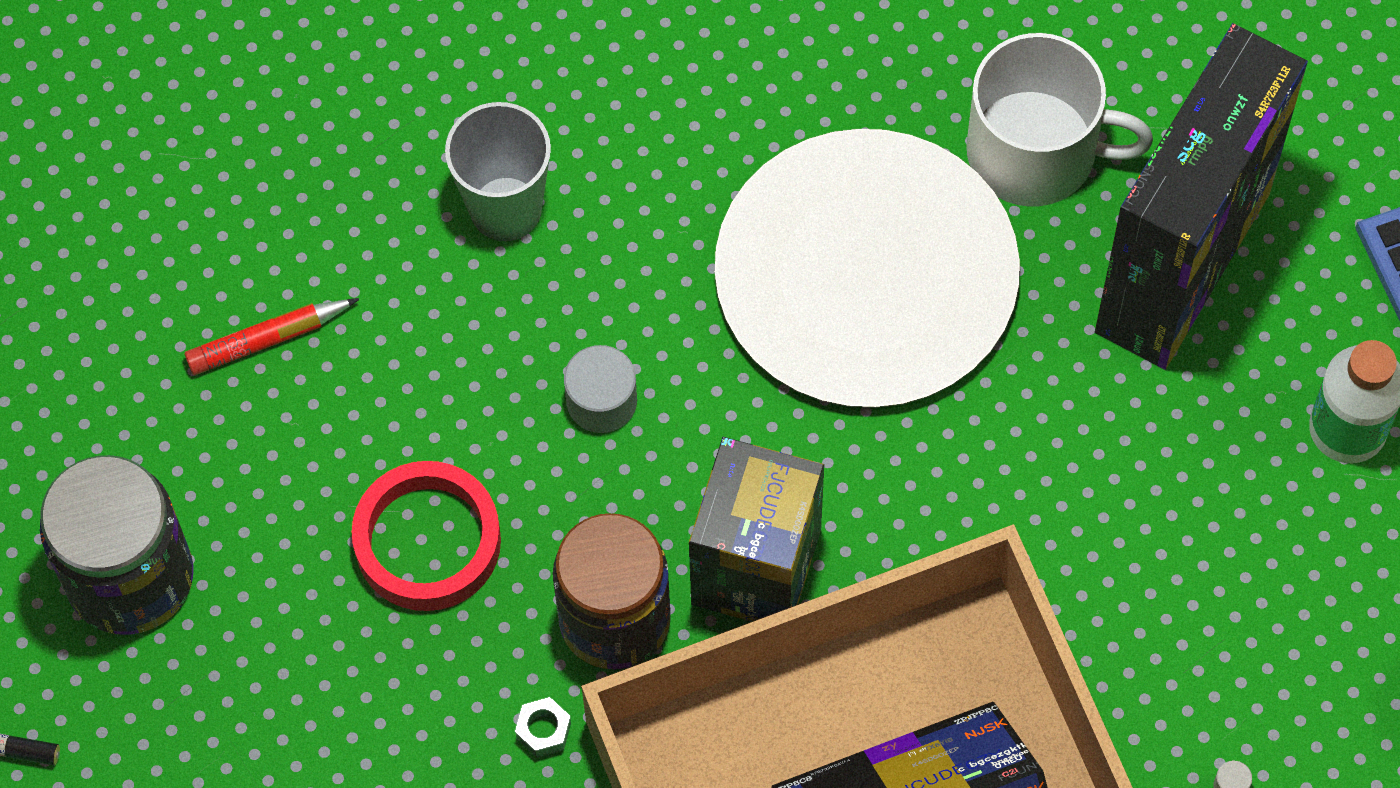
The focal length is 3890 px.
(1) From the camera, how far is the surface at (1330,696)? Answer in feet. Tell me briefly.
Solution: 8.4 feet from the camera.
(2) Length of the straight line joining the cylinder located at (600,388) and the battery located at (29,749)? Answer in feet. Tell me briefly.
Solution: Looks like 1.5 feet.
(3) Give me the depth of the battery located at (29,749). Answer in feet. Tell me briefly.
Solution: Roughly 8.3 feet.
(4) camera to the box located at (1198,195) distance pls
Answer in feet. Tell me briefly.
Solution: Roughly 8.1 feet from the viewpoint.
